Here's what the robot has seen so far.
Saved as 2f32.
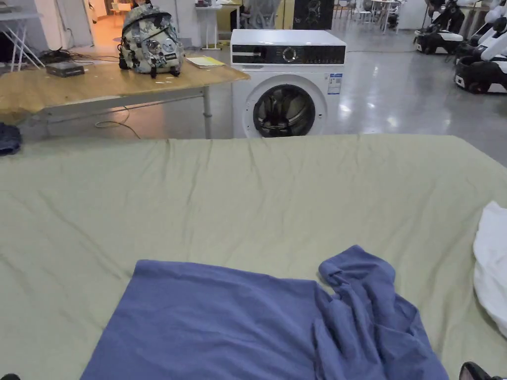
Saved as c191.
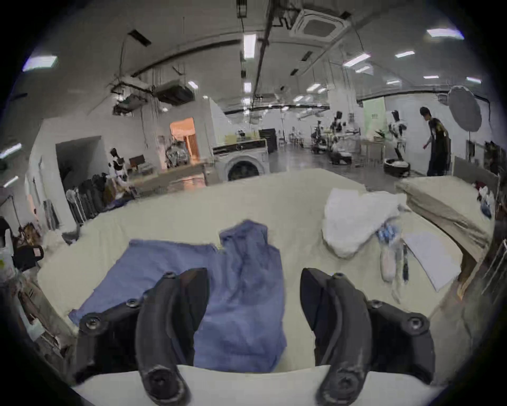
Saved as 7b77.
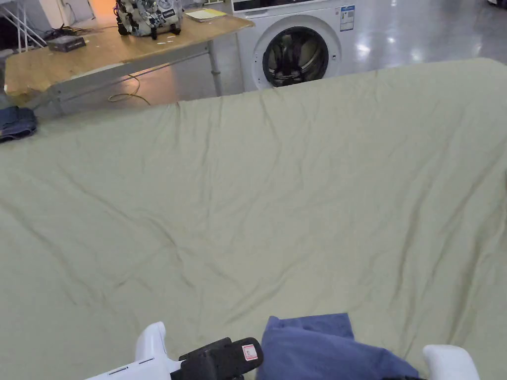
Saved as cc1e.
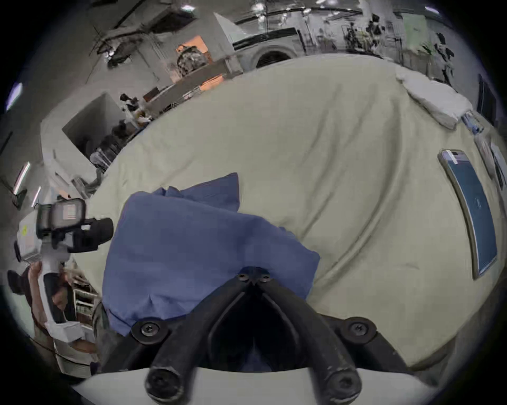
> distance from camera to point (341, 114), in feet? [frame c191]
10.6 feet
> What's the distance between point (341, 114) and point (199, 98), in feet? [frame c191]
17.9 feet
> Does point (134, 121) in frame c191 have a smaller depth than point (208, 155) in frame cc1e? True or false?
false
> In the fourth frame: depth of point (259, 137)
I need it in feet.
0.6 feet
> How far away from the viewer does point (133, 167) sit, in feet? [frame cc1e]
1.3 feet
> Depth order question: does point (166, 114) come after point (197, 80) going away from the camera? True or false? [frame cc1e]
false
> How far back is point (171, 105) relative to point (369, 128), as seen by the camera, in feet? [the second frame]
5.1 feet
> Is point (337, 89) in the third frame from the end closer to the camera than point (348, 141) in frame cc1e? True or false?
false
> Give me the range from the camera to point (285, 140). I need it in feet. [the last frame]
0.6 feet
